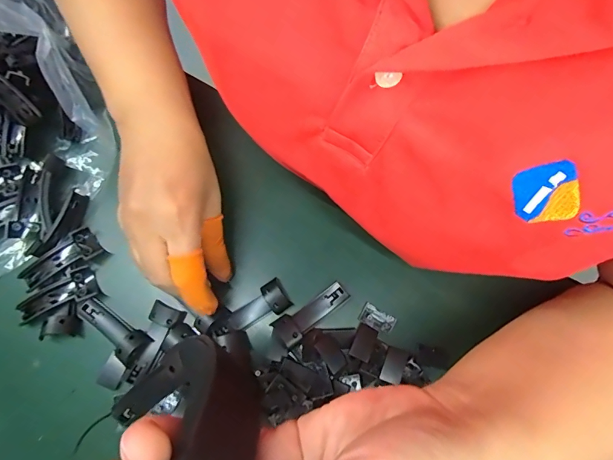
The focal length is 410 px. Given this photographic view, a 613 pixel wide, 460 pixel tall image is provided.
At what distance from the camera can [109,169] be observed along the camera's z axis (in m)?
0.342

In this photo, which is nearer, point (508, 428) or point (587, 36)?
point (587, 36)

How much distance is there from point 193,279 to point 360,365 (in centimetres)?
13.9

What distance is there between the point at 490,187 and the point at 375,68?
0.239 ft

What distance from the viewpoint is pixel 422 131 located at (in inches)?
7.30

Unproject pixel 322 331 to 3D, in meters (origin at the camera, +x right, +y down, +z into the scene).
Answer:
(0.012, 0.077, 0.308)

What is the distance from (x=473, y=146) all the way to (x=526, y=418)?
0.364ft

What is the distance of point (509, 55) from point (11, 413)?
38.2 cm

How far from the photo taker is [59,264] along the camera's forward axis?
31.5cm

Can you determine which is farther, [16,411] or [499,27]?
[16,411]

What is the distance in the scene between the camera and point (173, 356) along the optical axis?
8.65 inches

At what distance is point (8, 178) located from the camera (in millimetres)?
335

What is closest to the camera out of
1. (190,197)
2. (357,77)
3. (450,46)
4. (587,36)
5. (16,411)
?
(587,36)

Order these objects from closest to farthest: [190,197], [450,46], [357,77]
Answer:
[450,46], [357,77], [190,197]

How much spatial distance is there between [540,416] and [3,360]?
14.06 inches

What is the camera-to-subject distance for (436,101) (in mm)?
177

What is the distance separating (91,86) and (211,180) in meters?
0.168

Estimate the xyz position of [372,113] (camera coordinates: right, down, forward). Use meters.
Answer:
(0.031, -0.055, 0.193)

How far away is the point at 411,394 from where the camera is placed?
0.173m

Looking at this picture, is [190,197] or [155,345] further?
[155,345]

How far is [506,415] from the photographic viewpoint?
16.1cm

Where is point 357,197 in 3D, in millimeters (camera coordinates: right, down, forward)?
(28, -18, 224)

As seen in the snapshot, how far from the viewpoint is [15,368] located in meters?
0.311
